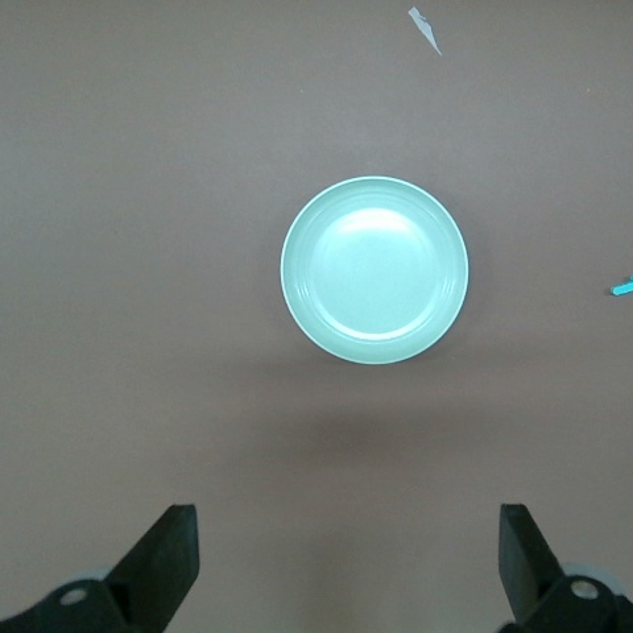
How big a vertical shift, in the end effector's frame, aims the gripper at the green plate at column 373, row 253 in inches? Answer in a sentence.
Nudge it 4.0 in up.
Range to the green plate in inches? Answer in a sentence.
I'd say 21.9 in.
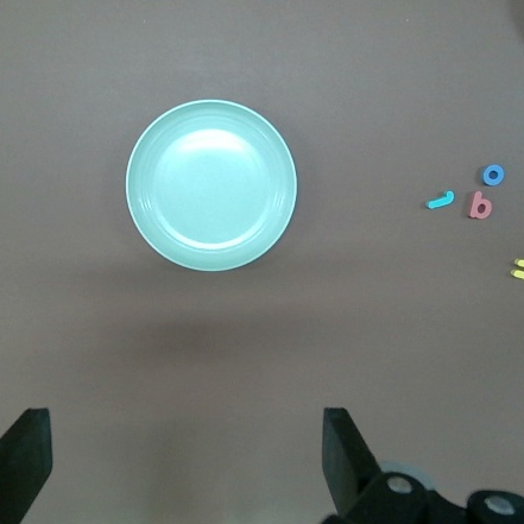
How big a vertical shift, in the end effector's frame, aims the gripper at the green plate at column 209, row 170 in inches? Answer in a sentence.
Nudge it 4.6 in up.
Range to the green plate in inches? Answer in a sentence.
I'd say 21.6 in.
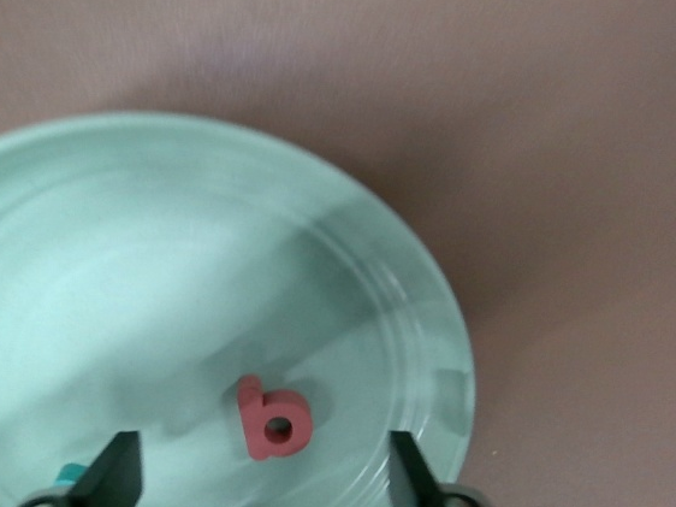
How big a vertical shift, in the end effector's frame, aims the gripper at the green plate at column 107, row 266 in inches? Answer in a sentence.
Nudge it 2.5 in up.
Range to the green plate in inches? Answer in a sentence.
I'd say 5.8 in.
